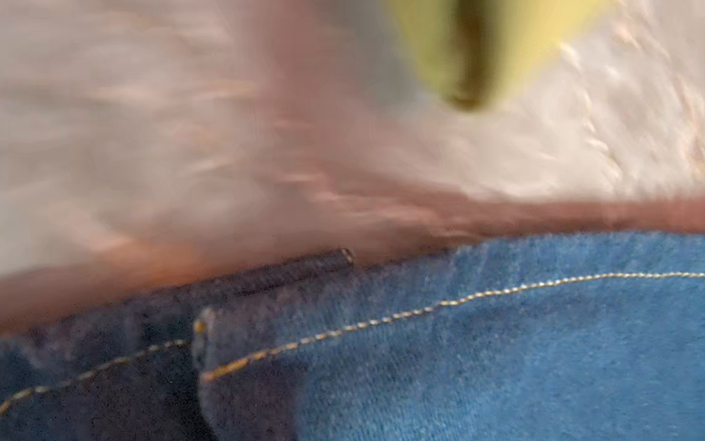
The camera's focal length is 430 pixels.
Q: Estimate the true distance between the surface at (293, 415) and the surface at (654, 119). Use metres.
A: It's about 0.135 metres.
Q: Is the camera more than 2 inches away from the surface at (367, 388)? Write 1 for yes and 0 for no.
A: 1
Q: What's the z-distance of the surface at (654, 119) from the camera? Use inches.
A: Its depth is about 5.9 inches.
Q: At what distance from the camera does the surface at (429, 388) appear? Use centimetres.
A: 11.4 centimetres from the camera.
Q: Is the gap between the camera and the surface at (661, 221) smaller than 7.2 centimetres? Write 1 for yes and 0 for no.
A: 0
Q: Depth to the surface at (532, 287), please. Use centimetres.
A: Its depth is about 13.0 centimetres.
